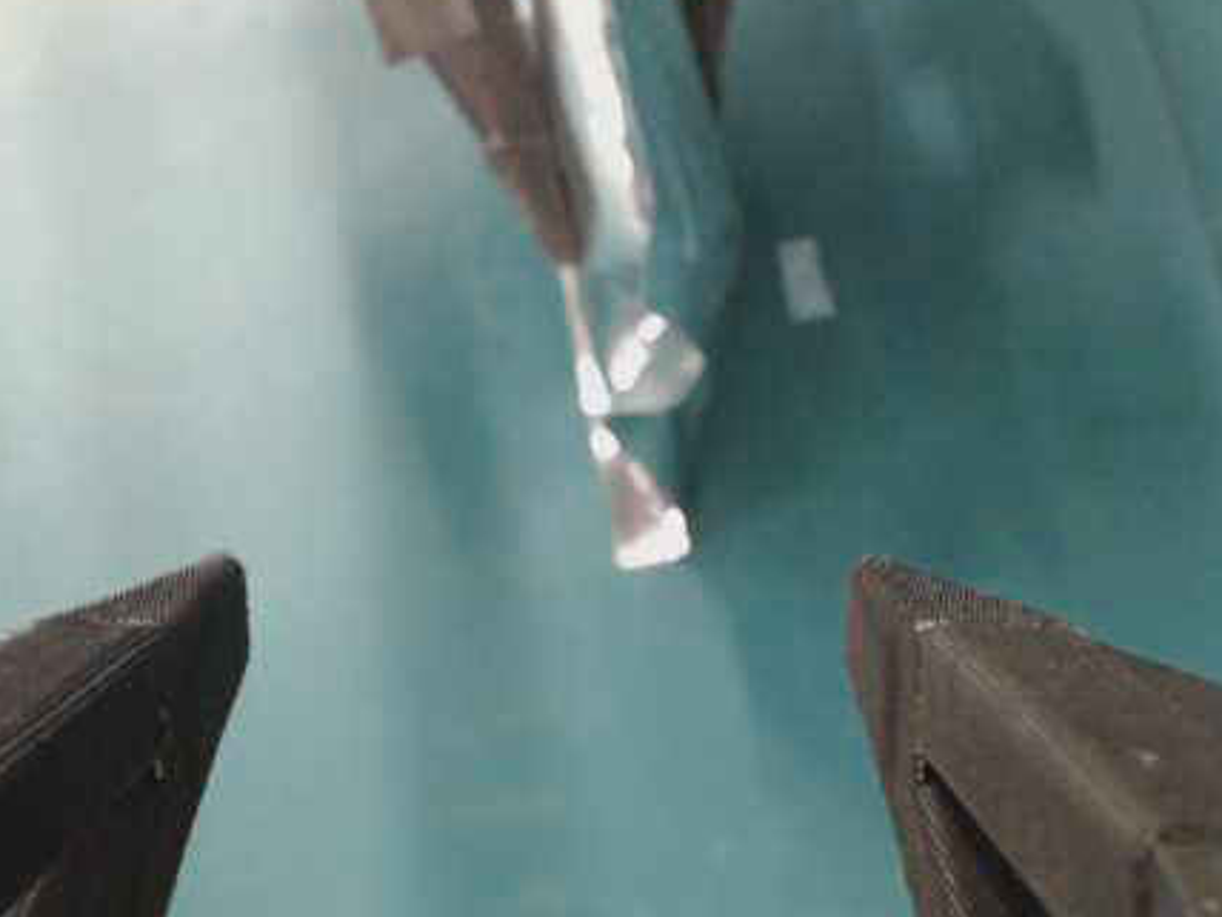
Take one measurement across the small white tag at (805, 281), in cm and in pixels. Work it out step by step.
Real span ≈ 2.0 cm
Edges: (796, 235), (813, 322)
Apparent span = √((813 − 796)² + (322 − 235)²) = 89 px
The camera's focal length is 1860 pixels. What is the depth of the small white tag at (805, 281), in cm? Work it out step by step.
Depth = focal length × real span ÷ apparent span = 1860 × 2.0 ÷ 89 = 41.8 cm
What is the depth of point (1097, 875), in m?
0.097
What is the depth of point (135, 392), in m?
0.394
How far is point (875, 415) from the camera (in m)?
0.384
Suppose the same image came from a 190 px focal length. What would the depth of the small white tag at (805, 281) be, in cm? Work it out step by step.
Depth = focal length × real span ÷ apparent span = 190 × 2.0 ÷ 89 = 4.3 cm
